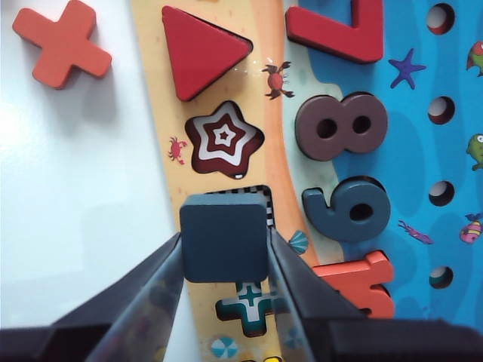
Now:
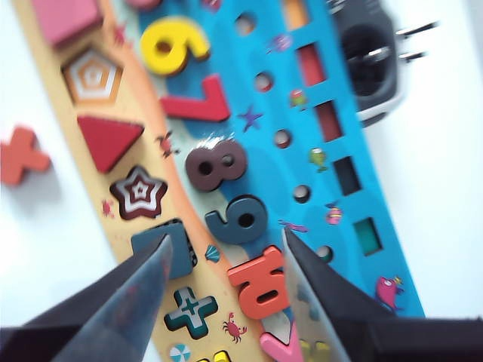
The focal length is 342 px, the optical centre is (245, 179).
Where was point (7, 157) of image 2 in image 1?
[50, 43]
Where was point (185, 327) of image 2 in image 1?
[238, 320]
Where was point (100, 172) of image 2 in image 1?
[178, 98]
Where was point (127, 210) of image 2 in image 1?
[201, 158]
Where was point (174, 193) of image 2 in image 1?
[270, 151]
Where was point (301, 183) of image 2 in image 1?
[445, 179]
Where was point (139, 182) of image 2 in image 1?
[225, 125]
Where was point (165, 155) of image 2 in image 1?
[272, 95]
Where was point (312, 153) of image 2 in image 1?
[474, 140]
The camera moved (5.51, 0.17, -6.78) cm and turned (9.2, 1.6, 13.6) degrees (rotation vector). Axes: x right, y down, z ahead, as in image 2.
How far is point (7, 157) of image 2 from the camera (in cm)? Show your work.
Same point in image 1: (50, 43)
Lens distortion: small
Without the rotation = (50, 43) rotated by (-9.2, -1.6, -13.6) degrees = (25, 150)
Disparity in x = 25 - 7 = 18 px
Pixels from centre = 25 - 245 = -220 px
Depth = (focal length * move right - pixels from centre * move ahead) / disparity = (342 * 5.51 - (-220) * (-6.78)) / 18 = (1884.42 - 1491.6) / 18 = 392.82 / 18 = 21.8 cm
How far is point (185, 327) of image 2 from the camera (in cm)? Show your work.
Same point in image 1: (238, 320)
Lens distortion: small
Without the rotation = (238, 320) rotated by (-9.2, -1.6, -13.6) degrees = (271, 387)
Disparity in x = 271 - 185 = 86 px
Pixels from centre = 271 - 245 = 26 px
Depth = (focal length * move right - pixels from centre * move ahead) / disparity = (342 * 5.51 - 26 * (-6.78)) / 86 = (1884.42 - (-176.28)) / 86 = 2060.7 / 86 = 24.0 cm
